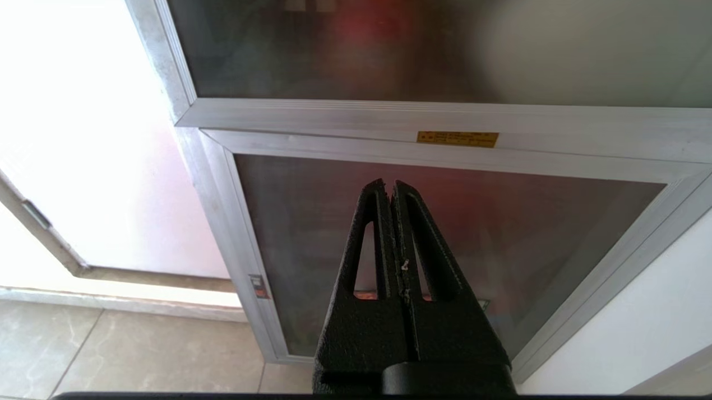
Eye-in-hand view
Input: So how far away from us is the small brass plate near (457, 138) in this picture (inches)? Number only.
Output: 16.1
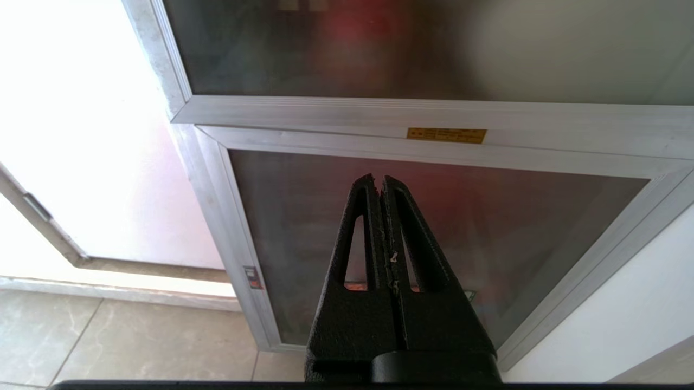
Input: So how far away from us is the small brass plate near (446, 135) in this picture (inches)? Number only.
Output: 16.0
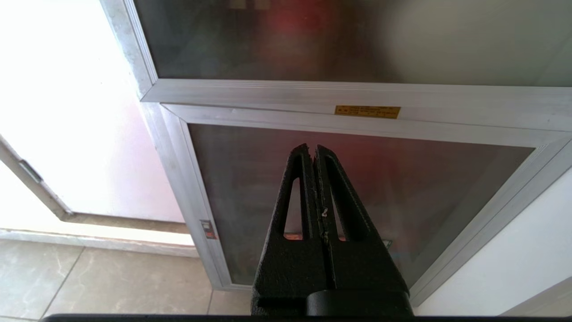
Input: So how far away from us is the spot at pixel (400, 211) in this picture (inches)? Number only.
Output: 22.7
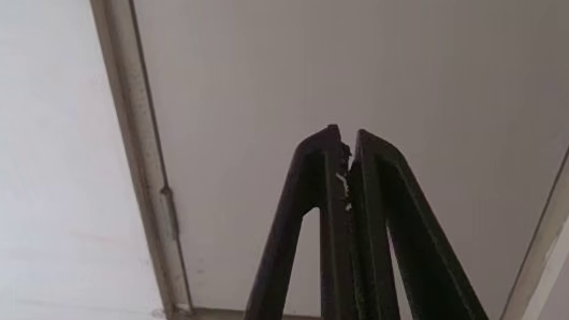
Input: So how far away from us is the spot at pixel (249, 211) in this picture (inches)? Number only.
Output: 37.2
